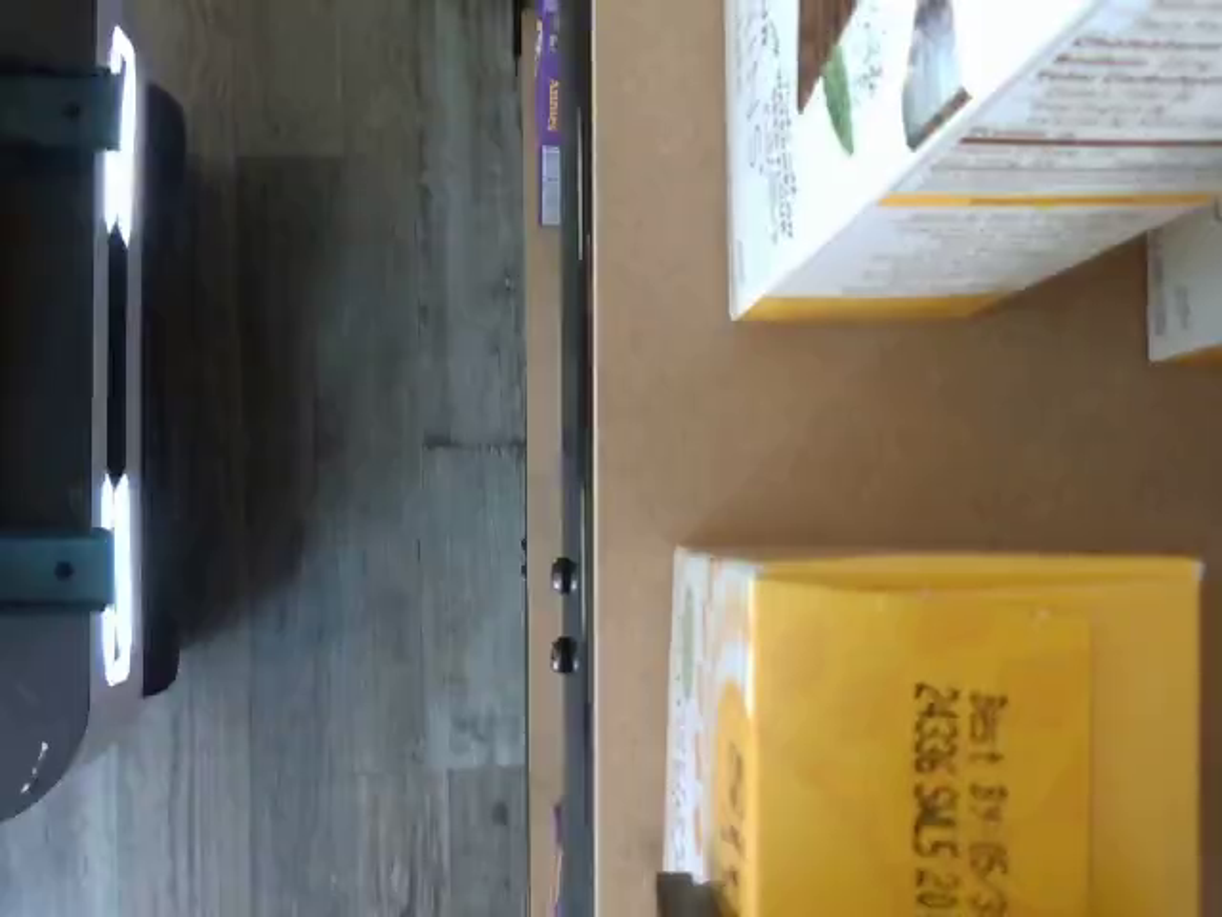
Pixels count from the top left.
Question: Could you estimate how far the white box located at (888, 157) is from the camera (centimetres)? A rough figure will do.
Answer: 14 cm

